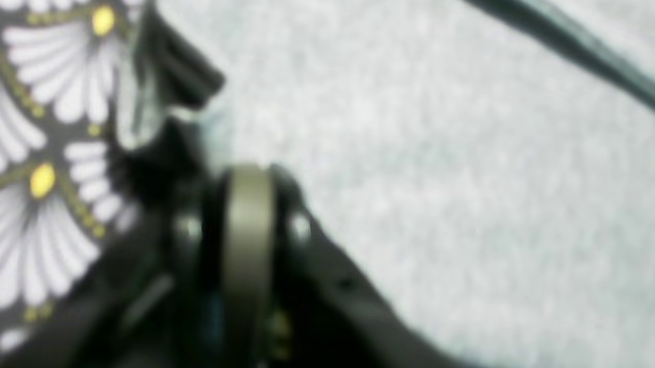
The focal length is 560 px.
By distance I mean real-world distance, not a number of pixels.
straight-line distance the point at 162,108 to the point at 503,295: 9.0cm.
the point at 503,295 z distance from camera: 14.0cm.
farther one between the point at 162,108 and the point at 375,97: The point at 375,97.
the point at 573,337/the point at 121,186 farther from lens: The point at 573,337.
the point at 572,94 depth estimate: 16.8cm.
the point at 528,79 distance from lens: 16.3cm.
